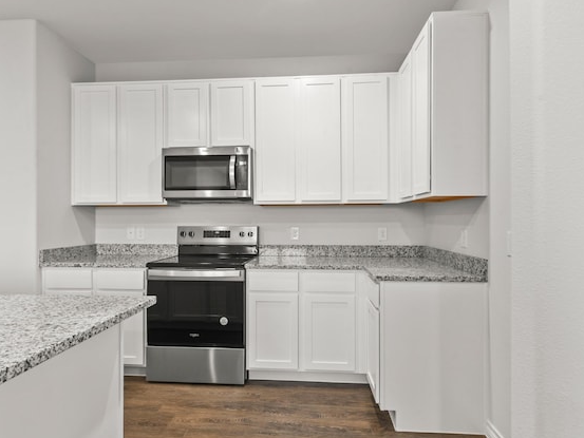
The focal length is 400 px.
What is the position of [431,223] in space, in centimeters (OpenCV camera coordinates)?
(113, 3, 328)

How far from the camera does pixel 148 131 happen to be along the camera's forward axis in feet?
11.1

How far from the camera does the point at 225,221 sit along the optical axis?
366 cm

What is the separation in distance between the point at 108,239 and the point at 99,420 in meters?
2.64

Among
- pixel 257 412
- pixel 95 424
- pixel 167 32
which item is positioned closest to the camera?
pixel 95 424

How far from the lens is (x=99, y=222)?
3.76 metres

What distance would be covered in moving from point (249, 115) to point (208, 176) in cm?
60

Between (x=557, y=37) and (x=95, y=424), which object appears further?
(x=95, y=424)

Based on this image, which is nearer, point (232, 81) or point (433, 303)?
point (433, 303)

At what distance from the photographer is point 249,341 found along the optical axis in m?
3.02

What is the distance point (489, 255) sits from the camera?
2.21m

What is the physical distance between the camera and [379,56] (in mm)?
3577

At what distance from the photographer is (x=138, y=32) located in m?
3.17

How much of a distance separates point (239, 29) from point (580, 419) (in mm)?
3132

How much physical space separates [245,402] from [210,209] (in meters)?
1.69

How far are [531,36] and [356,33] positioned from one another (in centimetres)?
252

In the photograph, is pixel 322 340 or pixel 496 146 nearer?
pixel 496 146

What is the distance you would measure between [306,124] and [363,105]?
47 cm

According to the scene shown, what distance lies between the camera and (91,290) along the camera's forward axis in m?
3.11

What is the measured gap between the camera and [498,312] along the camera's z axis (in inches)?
83.7

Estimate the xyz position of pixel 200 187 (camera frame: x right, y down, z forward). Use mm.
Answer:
(-744, -256, 3276)

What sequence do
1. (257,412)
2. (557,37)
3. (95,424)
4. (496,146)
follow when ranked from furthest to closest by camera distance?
(257,412), (496,146), (95,424), (557,37)

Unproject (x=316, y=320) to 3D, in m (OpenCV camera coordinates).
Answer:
(0.18, 0.75, 3.00)
